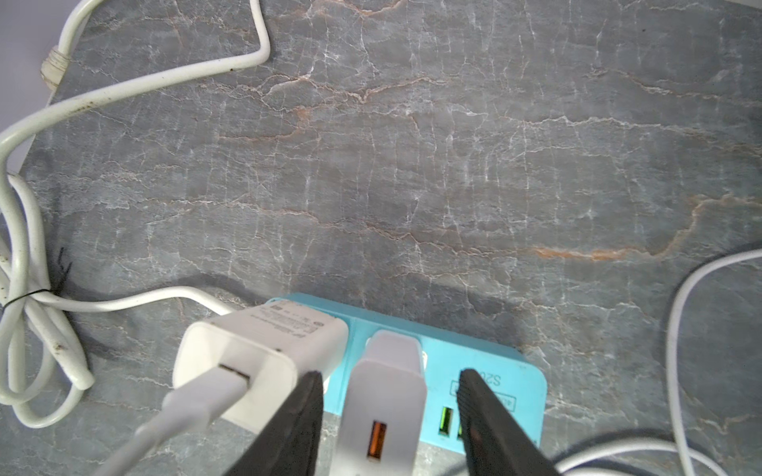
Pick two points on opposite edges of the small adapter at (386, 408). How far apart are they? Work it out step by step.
True span ≈ 2.7 cm
Opposite edges: (345, 400), (422, 416)
Apparent span = sqrt((422 - 345)^2 + (416 - 400)^2) = 79 px
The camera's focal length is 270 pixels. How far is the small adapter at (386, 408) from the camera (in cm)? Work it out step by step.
Distance = focal length * true span / apparent span = 270 * 2.7 / 79 = 9.2 cm
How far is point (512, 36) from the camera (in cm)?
19.4
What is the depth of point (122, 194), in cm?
21.1
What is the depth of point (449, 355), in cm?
14.3
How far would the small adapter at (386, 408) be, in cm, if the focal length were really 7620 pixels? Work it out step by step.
Distance = focal length * true span / apparent span = 7620 * 2.7 / 79 = 260.4 cm
